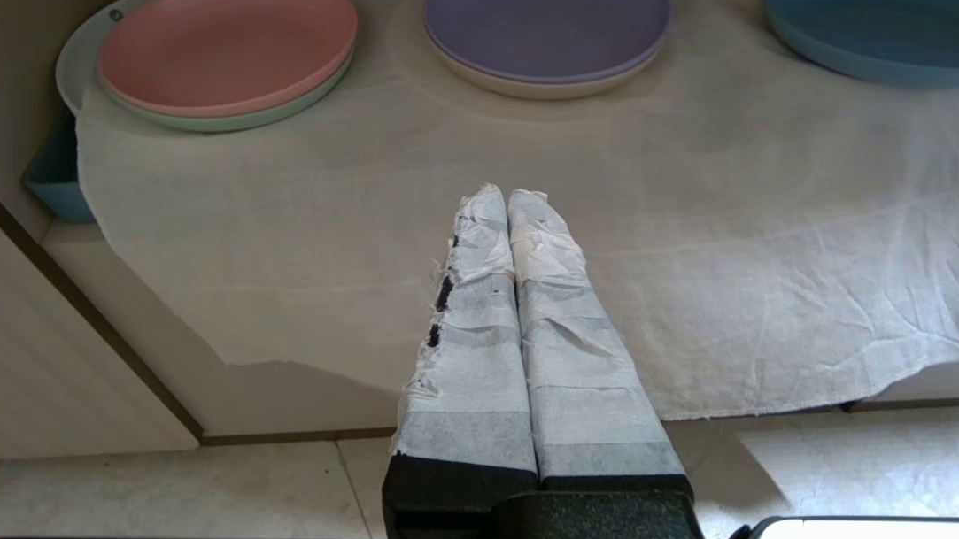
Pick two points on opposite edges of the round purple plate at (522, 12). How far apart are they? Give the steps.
Real span ≈ 19.8 cm
Endpoints: (423, 12), (669, 12)
Apparent span = 669 − 423 = 246 px
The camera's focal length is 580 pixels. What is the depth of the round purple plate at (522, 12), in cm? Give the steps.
Depth = focal length × real span / apparent span = 580 × 19.8 / 246 = 46.7 cm
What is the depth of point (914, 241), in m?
0.420
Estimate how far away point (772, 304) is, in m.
0.423
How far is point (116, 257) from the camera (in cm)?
45.8
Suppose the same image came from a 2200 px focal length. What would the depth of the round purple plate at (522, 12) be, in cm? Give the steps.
Depth = focal length × real span / apparent span = 2200 × 19.8 / 246 = 177.1 cm
